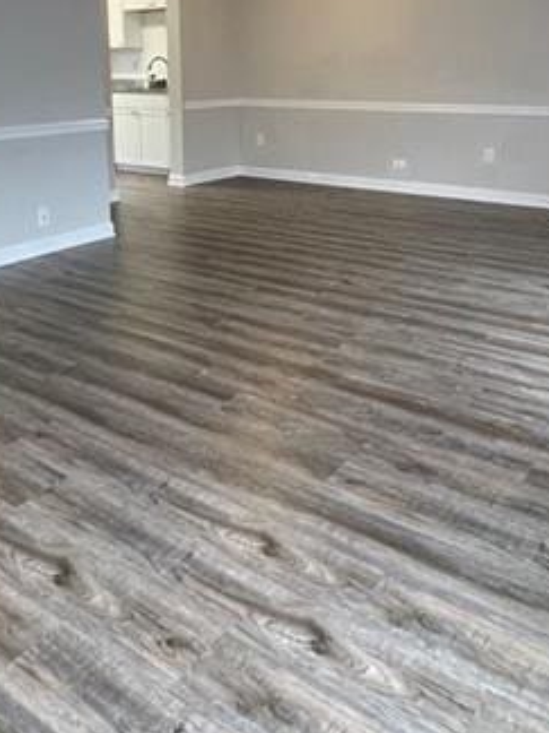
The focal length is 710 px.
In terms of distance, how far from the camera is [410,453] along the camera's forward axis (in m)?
2.51

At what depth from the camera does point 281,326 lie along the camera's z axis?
3.54 meters

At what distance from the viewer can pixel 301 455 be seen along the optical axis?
8.21 ft

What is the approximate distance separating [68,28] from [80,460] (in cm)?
316

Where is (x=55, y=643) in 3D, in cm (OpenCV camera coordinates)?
(-50, 59, 179)

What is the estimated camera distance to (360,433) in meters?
2.63

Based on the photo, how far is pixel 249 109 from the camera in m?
7.46

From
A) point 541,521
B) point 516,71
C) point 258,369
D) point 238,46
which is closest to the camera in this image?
point 541,521

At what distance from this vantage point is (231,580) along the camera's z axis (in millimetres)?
1982

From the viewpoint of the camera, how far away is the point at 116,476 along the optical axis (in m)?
2.37

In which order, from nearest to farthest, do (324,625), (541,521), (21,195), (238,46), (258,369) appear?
(324,625) → (541,521) → (258,369) → (21,195) → (238,46)

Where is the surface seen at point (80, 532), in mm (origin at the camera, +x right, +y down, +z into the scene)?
(-546, 430, 2136)

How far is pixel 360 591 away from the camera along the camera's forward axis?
1.95 meters

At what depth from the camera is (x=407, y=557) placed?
207cm

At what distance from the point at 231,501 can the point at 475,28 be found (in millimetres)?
5272

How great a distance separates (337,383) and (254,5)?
18.3 ft

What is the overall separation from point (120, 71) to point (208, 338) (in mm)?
6225

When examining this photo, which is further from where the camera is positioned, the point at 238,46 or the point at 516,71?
the point at 238,46

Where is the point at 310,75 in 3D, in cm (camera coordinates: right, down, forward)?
(38, -303, 691)

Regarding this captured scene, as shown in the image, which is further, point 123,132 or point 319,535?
point 123,132

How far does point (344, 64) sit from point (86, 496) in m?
5.69

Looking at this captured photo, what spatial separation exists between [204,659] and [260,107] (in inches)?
260

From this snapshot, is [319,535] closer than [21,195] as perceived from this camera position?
Yes
